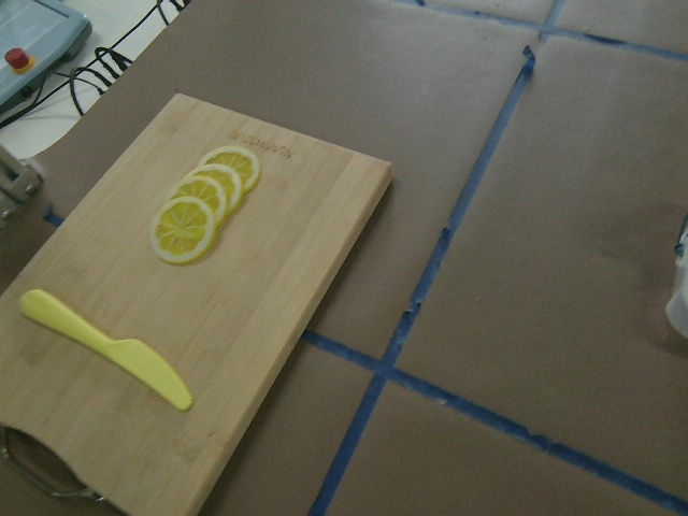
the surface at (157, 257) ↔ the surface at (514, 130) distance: 330 mm
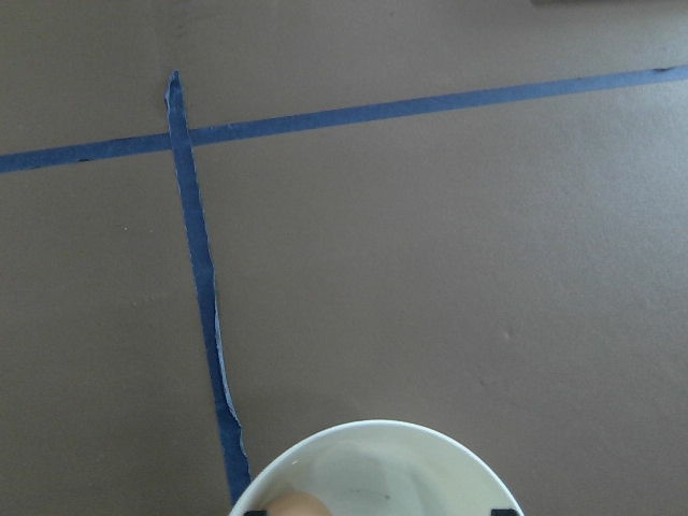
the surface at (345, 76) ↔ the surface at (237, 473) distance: 215 mm
